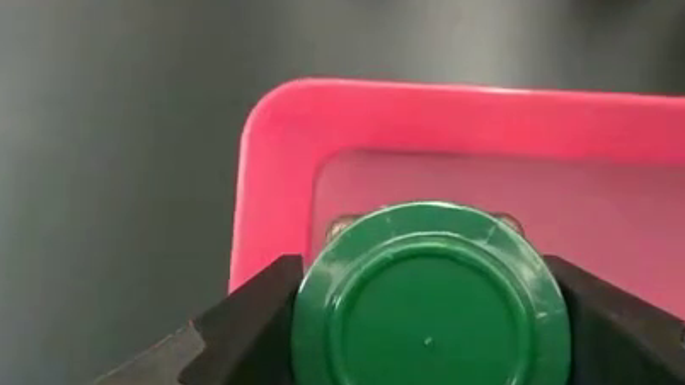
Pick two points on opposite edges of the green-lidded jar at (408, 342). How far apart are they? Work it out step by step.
Actual size ≈ 4.2 cm
Edges: (292, 342), (569, 342)
Apparent size = 569 - 292 = 277 px
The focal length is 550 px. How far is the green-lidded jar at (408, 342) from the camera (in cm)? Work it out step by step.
Distance = focal length * actual size / apparent size = 550 * 4.2 / 277 = 8.3 cm
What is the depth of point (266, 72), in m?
0.229
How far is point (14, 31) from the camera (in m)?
0.240
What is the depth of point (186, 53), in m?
0.233
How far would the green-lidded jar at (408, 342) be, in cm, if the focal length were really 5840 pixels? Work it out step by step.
Distance = focal length * actual size / apparent size = 5840 * 4.2 / 277 = 88.5 cm
